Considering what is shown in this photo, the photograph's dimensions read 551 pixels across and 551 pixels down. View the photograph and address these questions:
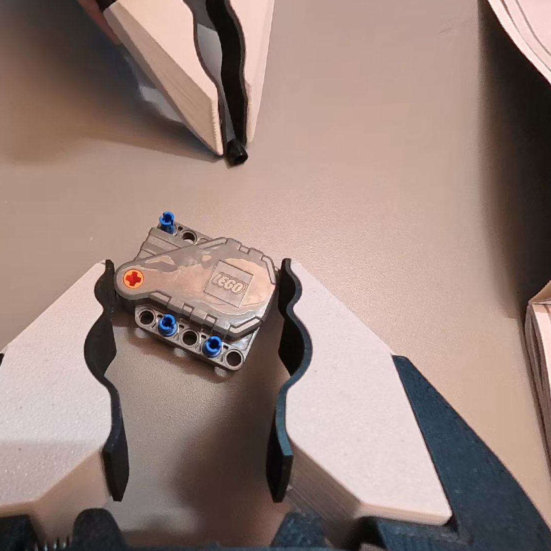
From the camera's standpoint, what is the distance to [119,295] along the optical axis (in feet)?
0.40

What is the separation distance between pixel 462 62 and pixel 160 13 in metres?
0.15

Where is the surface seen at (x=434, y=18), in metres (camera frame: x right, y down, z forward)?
(0.072, -0.123, 0.223)

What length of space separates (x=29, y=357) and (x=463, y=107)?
207 millimetres

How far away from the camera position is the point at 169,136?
0.560 ft

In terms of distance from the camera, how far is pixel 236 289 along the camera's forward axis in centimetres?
12.9

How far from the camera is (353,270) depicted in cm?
16.8

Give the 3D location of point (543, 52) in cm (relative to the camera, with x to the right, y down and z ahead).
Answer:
(10.6, -9.1, 19.9)

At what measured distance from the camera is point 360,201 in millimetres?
179

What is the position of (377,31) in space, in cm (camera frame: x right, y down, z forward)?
(4.4, -11.5, 21.3)

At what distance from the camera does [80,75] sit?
6.75 inches

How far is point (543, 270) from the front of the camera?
0.18 metres

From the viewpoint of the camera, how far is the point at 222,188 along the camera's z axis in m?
0.17

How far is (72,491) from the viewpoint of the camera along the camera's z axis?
5.9cm
